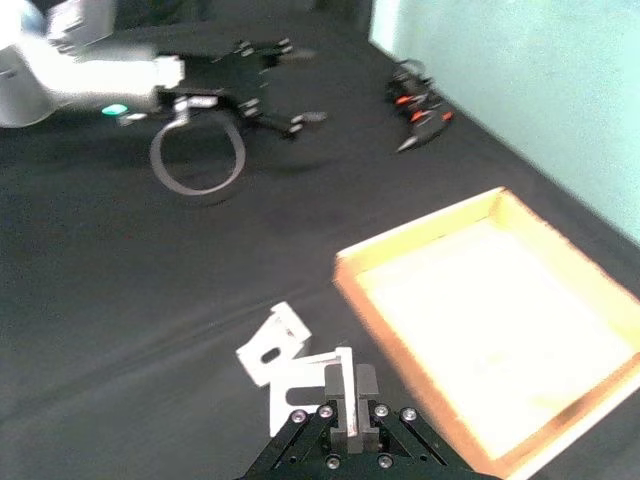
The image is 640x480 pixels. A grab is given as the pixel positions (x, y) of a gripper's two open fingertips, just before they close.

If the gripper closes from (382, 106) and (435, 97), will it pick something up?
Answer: Yes

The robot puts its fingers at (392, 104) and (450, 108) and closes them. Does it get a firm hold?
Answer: Yes

